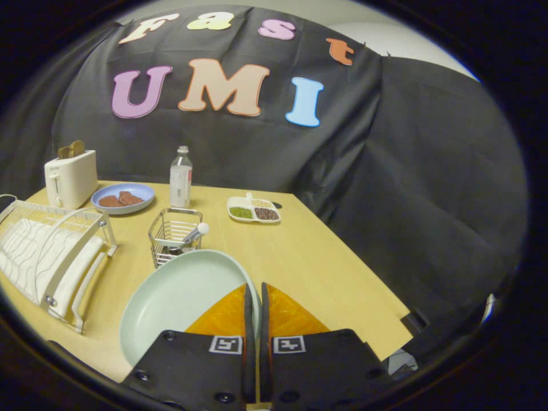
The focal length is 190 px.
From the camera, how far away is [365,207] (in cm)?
91.1

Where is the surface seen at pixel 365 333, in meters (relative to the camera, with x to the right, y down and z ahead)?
(0.176, 0.263, 0.231)

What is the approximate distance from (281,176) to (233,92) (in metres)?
0.49

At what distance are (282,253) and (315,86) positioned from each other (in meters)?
0.87

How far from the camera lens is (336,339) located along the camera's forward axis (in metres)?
0.06

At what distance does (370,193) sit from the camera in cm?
89.6

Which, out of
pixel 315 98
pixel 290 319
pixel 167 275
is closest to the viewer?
pixel 290 319

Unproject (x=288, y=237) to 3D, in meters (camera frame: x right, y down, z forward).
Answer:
(0.041, 0.101, 0.503)

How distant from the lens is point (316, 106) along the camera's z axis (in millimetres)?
768

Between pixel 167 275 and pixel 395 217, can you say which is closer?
pixel 167 275

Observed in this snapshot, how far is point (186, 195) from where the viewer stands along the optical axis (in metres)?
0.49

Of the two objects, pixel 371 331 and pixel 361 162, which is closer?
pixel 371 331

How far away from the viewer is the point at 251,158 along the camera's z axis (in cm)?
79.6

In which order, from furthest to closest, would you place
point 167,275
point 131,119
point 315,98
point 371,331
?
point 315,98
point 131,119
point 371,331
point 167,275

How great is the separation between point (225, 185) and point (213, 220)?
35.3 cm

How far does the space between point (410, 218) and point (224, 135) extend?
92.9 centimetres

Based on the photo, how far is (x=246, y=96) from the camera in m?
0.66

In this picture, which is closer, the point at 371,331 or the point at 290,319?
the point at 290,319

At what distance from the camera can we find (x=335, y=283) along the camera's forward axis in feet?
1.19

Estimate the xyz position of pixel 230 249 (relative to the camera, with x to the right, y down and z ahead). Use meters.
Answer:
(-0.096, 0.112, 0.395)

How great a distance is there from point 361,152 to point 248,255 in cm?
90.2

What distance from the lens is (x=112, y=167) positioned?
0.59 m

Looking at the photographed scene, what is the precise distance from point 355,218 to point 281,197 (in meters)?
0.46
